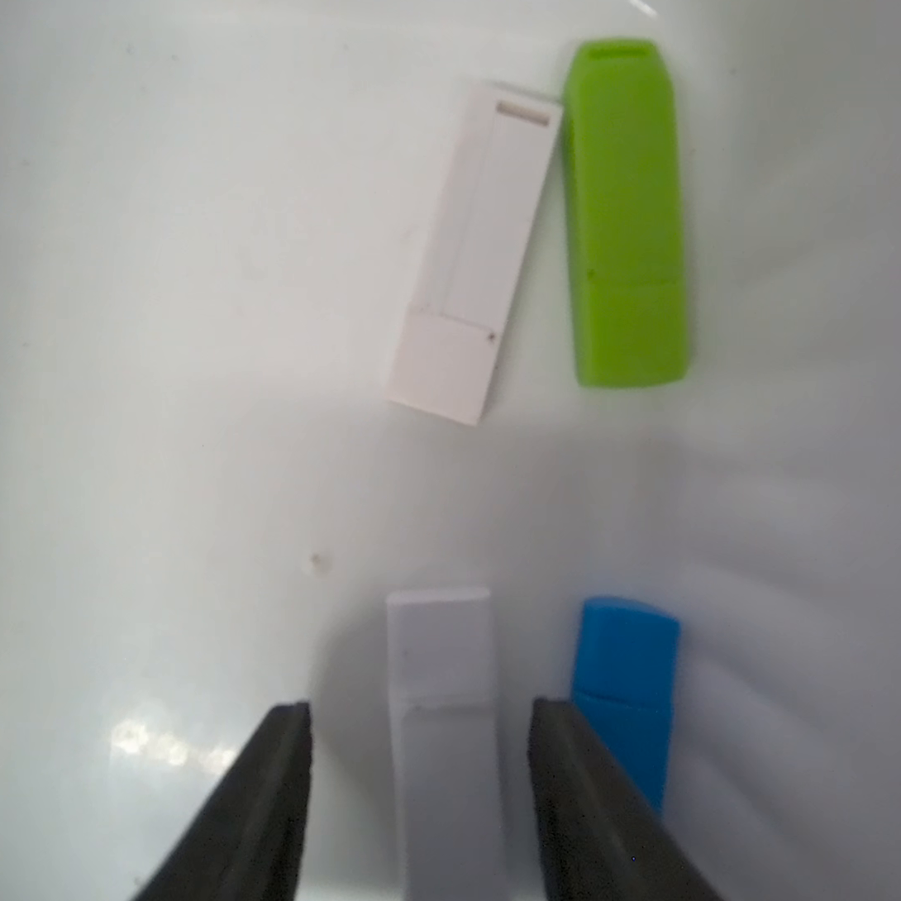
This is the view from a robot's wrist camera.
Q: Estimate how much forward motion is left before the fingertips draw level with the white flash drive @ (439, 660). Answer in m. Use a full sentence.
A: Along the gripper's pointing direction, the white flash drive @ (439, 660) lies ahead of the fingertips by 0.011 m.
